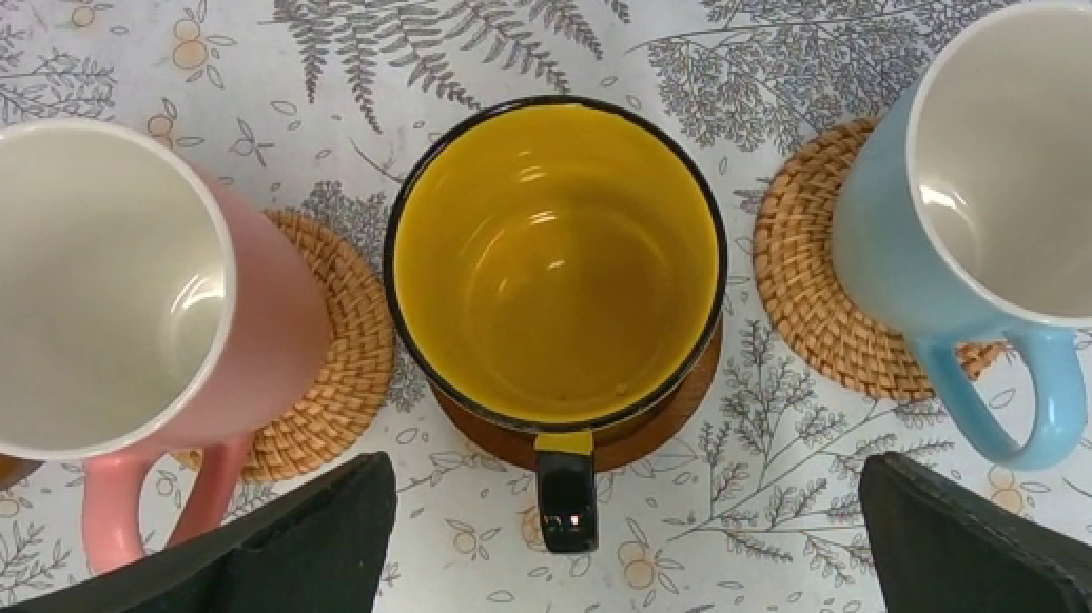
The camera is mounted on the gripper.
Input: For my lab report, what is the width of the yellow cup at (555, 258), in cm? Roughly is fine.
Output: Looks like 9 cm.
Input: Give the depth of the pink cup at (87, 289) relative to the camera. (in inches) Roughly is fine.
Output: Maybe 10 in.
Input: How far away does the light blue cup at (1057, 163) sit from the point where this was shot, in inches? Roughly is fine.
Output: The depth is 10 in.
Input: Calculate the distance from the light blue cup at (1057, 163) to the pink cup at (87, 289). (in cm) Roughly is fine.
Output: approx 30 cm
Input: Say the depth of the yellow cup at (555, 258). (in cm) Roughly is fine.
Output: Maybe 30 cm.
